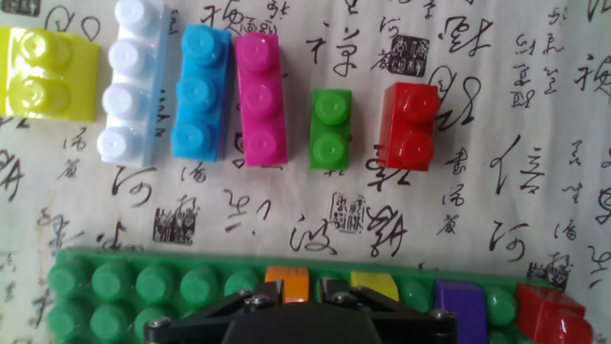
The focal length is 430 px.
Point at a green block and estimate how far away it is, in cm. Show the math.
Pixel: (331, 100)
Edge pixels: (328, 169), (332, 90)
Span in pixels = √((332 − 328)² + (169 − 90)²) = 79 px
Real span ≈ 5.8 cm
Distance = focal length × real span / span in pixels = 430 × 5.8 / 79 = 31.6 cm
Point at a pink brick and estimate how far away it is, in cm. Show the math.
Pixel: (258, 48)
Edge pixels: (256, 32), (267, 165)
Span in pixels = √((267 − 256)² + (165 − 32)²) = 133 px
Real span ≈ 9.0 cm
Distance = focal length × real span / span in pixels = 430 × 9.0 / 133 = 29.1 cm
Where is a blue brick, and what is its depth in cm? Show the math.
Pixel: (204, 87)
Edge pixels: (196, 160), (211, 28)
Span in pixels = √((211 − 196)² + (160 − 28)²) = 133 px
Real span ≈ 9.1 cm
Distance = focal length × real span / span in pixels = 430 × 9.1 / 133 = 29.4 cm
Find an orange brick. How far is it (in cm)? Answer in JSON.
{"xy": [293, 275], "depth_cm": 31.4}
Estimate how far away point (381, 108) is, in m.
0.35
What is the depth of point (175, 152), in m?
0.30
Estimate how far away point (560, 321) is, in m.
0.30
